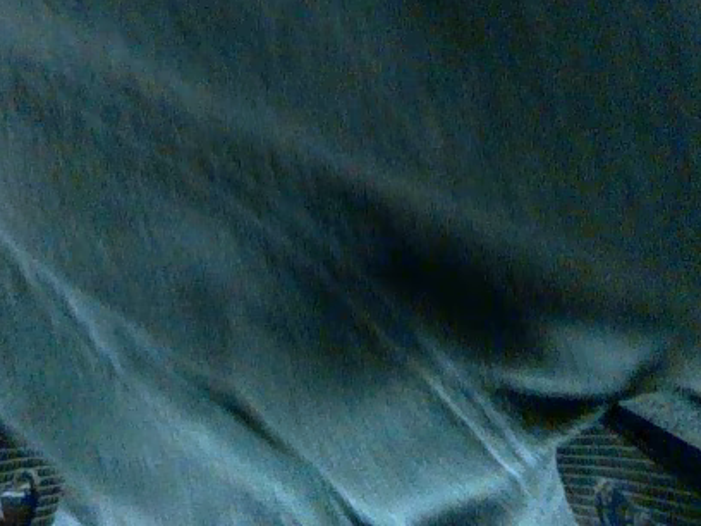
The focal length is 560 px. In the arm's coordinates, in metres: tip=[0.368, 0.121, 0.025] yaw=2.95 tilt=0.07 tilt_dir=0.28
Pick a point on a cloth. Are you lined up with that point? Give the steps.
Cloth: pixel (394, 174)
Spot straight below the gripper: (317, 371)
Offset right in the image ≈ 0.012 m
Offset up in the image ≈ 0.037 m
Image right, in the arm's axes = (cos(yaw), sin(yaw)) = (cos(2.95), sin(2.95)) = (-0.982, 0.190)
Image up, in the arm's axes = (-sin(yaw), cos(yaw)) = (-0.190, -0.982)
Move = offset right · image right + offset up · image up = 0.012 · (-0.982, 0.190) + 0.037 · (-0.190, -0.982) = (-0.019, -0.034) m
Goal = tip + move = (0.368, 0.121) + (-0.019, -0.034) = (0.349, 0.087) m
Length of the move = √((-0.019)² + (-0.034)²) = 0.039 m
Lined up (within 0.02 m)? 0.039 ≥ 0.02, so no
